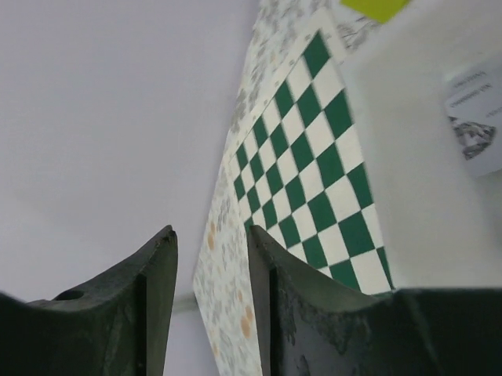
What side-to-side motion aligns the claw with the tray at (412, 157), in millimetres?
Looks like 117 millimetres right.
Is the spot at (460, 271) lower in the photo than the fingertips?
Yes.
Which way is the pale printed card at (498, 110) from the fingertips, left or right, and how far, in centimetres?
My estimate is 16.6 centimetres right.
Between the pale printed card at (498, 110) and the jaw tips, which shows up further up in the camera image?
In the camera image, the pale printed card at (498, 110) appears further up.
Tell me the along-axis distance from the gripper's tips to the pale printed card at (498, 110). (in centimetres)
8.0 centimetres in the pointing direction.
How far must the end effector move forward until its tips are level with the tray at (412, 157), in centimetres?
6.0 centimetres from the fingertips.
